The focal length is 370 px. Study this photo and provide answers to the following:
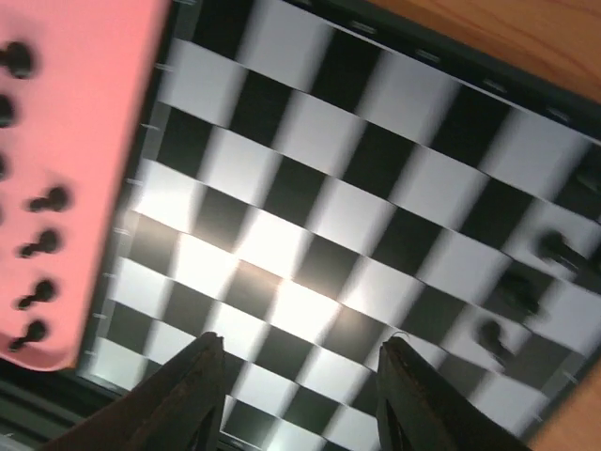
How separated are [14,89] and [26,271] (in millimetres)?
118

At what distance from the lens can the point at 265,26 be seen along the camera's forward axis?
172 mm

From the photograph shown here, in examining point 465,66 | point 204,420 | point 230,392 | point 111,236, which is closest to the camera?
point 204,420

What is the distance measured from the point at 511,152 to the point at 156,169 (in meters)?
0.181

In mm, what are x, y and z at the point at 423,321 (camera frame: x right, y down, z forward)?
(68, 54, 203)

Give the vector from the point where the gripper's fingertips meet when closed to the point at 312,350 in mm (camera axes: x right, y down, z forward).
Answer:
(6, 41, 124)

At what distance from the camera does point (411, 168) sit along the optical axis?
0.593ft

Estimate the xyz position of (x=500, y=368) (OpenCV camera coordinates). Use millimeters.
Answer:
(112, 81, 205)

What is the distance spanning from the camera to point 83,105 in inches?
8.22

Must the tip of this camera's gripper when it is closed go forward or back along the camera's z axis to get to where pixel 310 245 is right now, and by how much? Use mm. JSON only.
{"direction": "forward", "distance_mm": 105}

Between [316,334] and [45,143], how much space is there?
0.651 ft

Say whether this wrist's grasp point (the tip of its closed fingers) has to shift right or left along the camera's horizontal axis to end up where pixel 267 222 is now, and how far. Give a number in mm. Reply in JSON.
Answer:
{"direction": "left", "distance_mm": 19}

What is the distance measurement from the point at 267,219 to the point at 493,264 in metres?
0.120

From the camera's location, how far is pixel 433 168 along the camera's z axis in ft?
0.588

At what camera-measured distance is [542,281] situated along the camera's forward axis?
187 millimetres

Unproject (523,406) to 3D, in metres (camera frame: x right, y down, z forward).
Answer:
(0.129, 0.105, 0.210)

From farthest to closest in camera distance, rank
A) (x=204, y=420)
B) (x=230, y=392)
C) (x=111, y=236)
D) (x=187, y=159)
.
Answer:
(x=230, y=392)
(x=111, y=236)
(x=187, y=159)
(x=204, y=420)

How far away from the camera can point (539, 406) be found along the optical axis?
20.9 cm

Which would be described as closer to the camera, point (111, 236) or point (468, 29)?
point (468, 29)

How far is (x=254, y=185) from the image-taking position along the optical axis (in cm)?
19.5

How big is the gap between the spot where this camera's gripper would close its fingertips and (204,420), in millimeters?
28

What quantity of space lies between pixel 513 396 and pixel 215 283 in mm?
184

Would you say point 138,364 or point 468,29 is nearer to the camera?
point 468,29

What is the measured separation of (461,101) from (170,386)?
0.166 metres

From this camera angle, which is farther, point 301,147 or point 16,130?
point 16,130

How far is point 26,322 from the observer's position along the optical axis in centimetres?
26.3

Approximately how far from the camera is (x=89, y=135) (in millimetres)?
214
